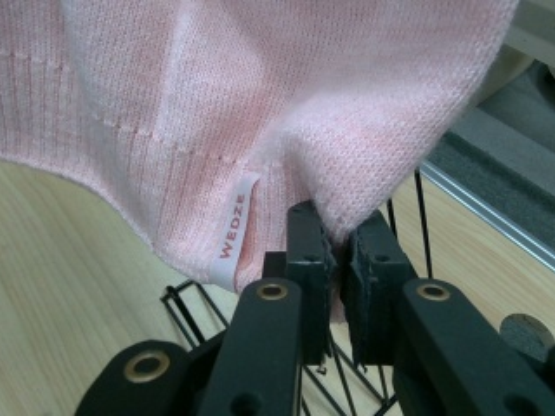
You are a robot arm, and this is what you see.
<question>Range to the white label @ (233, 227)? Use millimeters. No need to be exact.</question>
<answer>134mm.</answer>
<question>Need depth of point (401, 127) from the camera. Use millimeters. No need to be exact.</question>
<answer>85mm.</answer>
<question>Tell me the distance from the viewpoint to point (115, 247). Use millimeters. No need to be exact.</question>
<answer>380mm.</answer>
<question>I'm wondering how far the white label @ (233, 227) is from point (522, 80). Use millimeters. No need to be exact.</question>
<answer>1842mm.</answer>
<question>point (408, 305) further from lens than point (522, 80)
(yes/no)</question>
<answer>No.</answer>
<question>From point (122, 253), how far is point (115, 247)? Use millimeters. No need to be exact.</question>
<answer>12mm.</answer>
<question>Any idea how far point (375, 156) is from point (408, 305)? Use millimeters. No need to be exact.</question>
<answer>35mm.</answer>
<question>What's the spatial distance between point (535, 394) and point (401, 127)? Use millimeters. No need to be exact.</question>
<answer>58mm.</answer>
